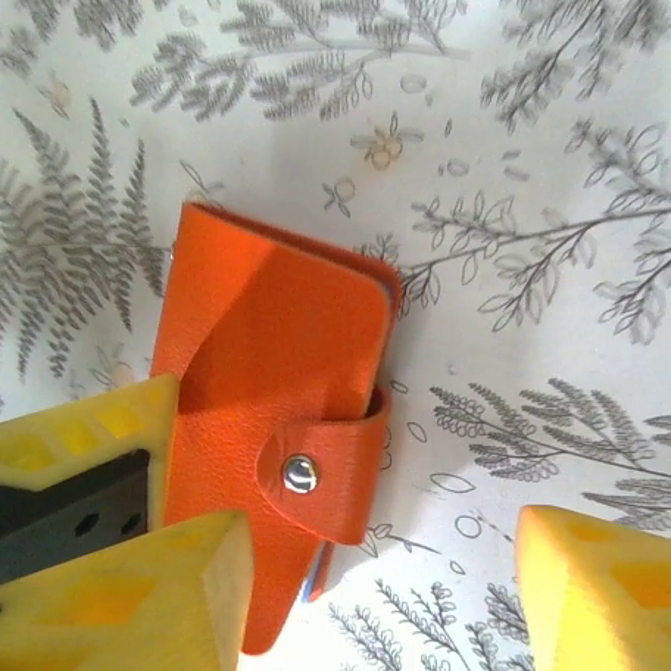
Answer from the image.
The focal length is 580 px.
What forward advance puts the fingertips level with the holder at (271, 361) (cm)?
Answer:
5.8
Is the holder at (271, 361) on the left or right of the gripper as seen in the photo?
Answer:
left
